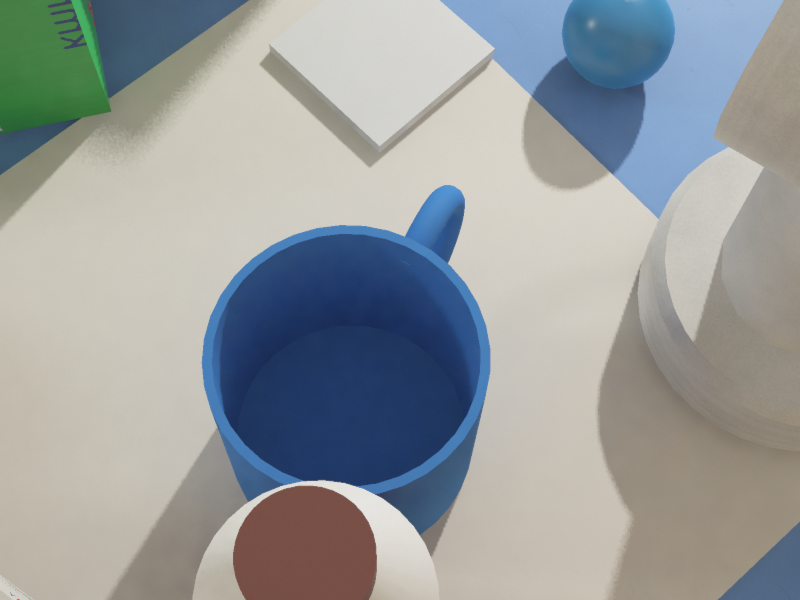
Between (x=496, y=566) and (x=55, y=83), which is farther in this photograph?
(x=55, y=83)

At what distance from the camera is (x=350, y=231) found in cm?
42.3

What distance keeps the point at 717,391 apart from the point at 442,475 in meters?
0.108

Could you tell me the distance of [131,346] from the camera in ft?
1.625

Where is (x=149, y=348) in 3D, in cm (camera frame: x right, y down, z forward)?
(-9.1, 1.8, 49.5)

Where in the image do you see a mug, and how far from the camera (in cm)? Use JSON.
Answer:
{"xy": [353, 363], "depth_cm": 49.0}

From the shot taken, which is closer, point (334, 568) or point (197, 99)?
point (334, 568)

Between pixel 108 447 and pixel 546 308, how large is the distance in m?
0.165

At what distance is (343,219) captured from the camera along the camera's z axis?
0.516 metres

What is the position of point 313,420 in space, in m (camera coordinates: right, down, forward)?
(-0.030, 0.042, 0.482)

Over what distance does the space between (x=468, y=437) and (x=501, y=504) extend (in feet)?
0.249

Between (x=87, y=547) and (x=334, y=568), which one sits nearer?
(x=334, y=568)

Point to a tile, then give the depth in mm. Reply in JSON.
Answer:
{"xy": [381, 60], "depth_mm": 536}

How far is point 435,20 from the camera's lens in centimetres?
54.3

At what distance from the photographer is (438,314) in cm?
45.1

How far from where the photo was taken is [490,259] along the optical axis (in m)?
0.510

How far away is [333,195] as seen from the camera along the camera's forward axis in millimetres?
519

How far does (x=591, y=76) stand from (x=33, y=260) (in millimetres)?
220

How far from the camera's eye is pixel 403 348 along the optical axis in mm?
492
